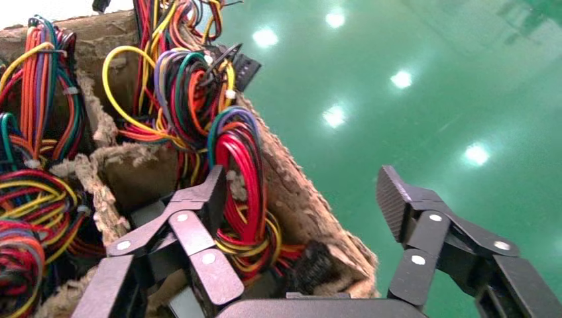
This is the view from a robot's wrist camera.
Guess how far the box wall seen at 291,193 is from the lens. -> 17.7 cm
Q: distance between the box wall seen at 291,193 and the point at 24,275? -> 13.5 cm
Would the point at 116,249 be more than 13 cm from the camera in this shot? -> nope
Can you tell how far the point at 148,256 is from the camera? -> 9.3 cm
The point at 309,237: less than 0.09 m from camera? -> nope
